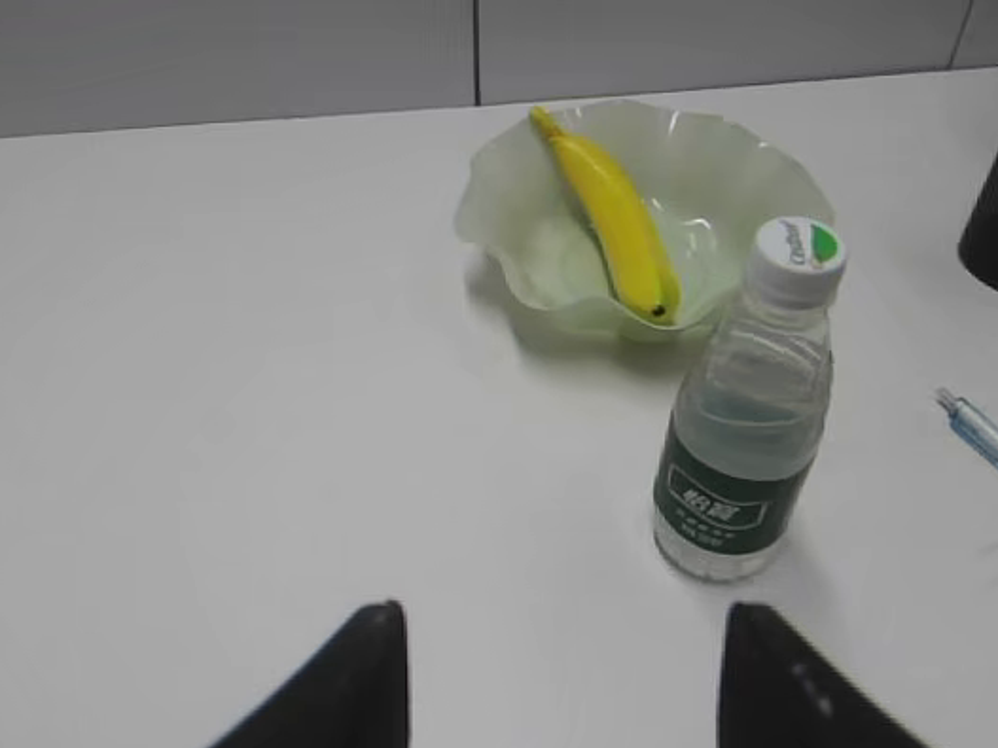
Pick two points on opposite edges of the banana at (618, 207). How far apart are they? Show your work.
Physical size: about 3.1 cm
Endpoints: (591, 221), (638, 197)
Size in pixels = sqrt((638 - 591)^2 + (221 - 197)^2) = 53 px
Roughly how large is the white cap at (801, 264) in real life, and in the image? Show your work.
Physical size: about 3.0 cm
Endpoints: (752, 249), (841, 276)
Size in pixels = sqrt((841 - 752)^2 + (276 - 249)^2) = 93 px
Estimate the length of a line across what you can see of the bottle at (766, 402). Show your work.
Physical size: about 5.2 cm
Endpoints: (688, 376), (823, 421)
Size in pixels = sqrt((823 - 688)^2 + (421 - 376)^2) = 142 px
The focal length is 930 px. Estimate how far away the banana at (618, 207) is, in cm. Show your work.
Depth = focal length * physical size / size in pixels = 930 * 3.1 / 53 = 54.4 cm
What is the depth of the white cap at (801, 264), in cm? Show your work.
Depth = focal length * physical size / size in pixels = 930 * 3.0 / 93 = 30.0 cm
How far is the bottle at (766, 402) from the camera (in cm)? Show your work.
Depth = focal length * physical size / size in pixels = 930 * 5.2 / 142 = 34.1 cm
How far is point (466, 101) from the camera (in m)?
0.699
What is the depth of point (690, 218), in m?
0.600
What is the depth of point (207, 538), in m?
0.424
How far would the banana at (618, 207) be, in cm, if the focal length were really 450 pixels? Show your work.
Depth = focal length * physical size / size in pixels = 450 * 3.1 / 53 = 26.3 cm
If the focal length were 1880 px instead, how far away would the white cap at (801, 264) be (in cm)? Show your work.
Depth = focal length * physical size / size in pixels = 1880 * 3.0 / 93 = 60.6 cm
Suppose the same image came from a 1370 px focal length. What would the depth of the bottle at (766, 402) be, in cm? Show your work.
Depth = focal length * physical size / size in pixels = 1370 * 5.2 / 142 = 50.2 cm
